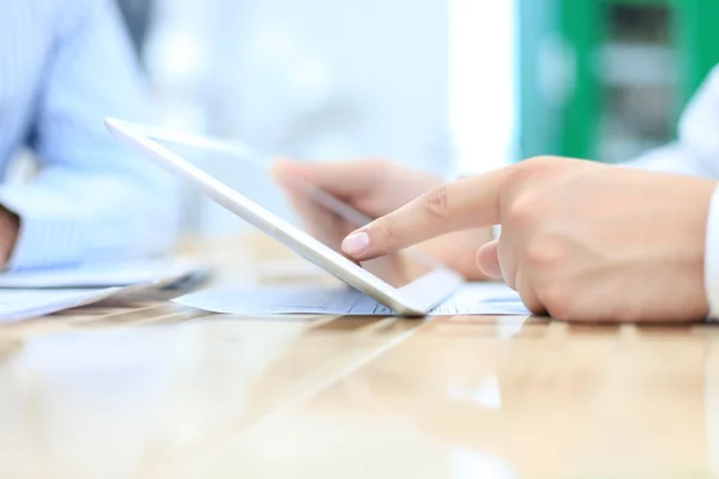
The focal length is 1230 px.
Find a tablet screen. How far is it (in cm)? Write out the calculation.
Pixel: (298, 206)
Edge pixels: (157, 141), (426, 273)
Apparent size = sqrt((426 - 157)^2 + (273 - 141)^2) = 300 px
Actual size ≈ 19.1 cm
Distance from the camera = focal length * actual size / apparent size = 1230 * 19.1 / 300 = 78.3 cm
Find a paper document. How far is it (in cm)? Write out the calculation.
Pixel: (349, 302)
Edge pixels: (174, 299), (526, 309)
Apparent size = sqrt((526 - 174)^2 + (309 - 299)^2) = 352 px
Actual size ≈ 20.0 cm
Distance from the camera = focal length * actual size / apparent size = 1230 * 20.0 / 352 = 69.9 cm
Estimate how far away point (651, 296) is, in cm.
59.2
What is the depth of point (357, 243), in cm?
62.5
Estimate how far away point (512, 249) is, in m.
0.627
